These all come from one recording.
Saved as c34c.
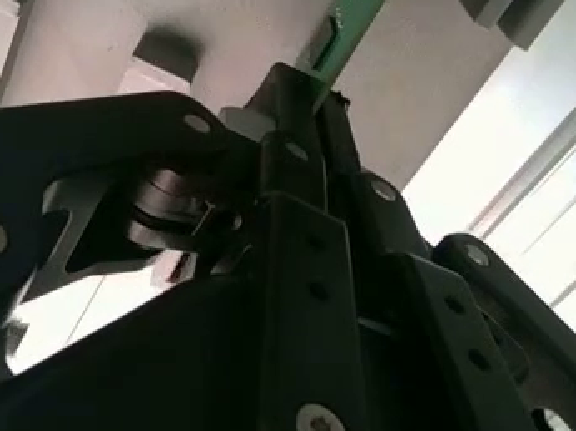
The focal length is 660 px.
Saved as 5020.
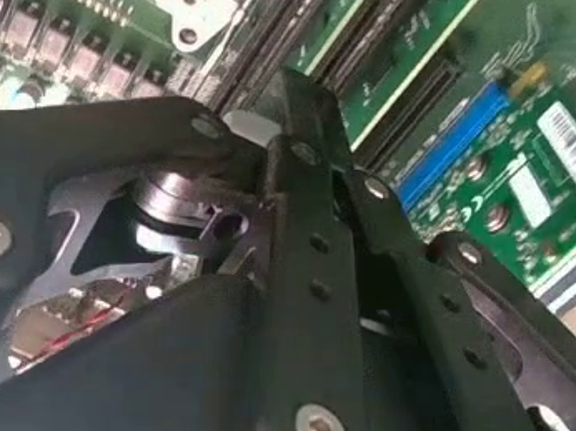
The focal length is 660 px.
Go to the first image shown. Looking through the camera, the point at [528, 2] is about 5.8 in away.
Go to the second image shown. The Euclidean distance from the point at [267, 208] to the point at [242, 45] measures 3.8 in.
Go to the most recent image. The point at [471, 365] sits 3.6 in from the camera.
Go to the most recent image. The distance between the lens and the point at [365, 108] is 7.2 in.
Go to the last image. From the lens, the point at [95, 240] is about 4.2 in away.
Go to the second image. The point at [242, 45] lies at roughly 7.5 in from the camera.
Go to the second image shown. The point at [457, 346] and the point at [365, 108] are 4.1 in apart.
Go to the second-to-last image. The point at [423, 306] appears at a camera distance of 3.8 in.
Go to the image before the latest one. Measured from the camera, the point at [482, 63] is 7.1 in away.
